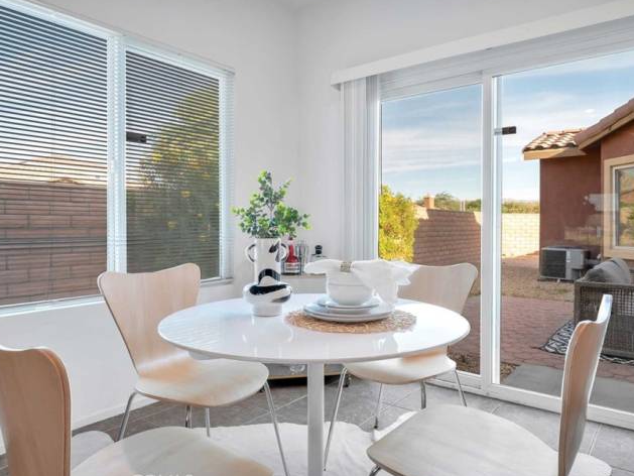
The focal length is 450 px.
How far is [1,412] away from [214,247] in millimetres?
2496

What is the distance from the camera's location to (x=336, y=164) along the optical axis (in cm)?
366

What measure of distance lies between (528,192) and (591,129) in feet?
1.60

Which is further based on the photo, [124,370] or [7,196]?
[124,370]

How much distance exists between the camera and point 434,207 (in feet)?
10.7

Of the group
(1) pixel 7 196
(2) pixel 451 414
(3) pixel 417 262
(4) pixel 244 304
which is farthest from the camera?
(3) pixel 417 262

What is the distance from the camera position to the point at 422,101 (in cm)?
330

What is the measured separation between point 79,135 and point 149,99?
0.57m

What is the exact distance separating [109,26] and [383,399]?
284 cm

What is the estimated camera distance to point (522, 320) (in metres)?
2.90

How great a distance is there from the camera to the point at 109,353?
2.66 m

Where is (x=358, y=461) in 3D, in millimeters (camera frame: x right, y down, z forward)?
(199, 1074, 2133)

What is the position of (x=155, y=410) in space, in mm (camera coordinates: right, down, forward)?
(-987, 1059, 2734)

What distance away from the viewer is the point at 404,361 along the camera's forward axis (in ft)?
7.00

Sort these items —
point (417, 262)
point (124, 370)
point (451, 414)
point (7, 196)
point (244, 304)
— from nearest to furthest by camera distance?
point (451, 414) → point (244, 304) → point (7, 196) → point (124, 370) → point (417, 262)

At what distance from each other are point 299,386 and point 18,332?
1.74m

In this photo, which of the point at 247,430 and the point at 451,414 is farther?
the point at 247,430

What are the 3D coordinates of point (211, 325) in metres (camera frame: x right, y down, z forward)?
(-0.36, 0.30, 1.51)

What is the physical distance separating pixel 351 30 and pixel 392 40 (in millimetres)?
418

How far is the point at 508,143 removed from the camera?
2.90m

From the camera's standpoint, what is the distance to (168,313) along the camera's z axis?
7.13 feet

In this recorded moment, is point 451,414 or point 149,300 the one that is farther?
point 149,300

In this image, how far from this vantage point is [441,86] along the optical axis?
3.18 meters
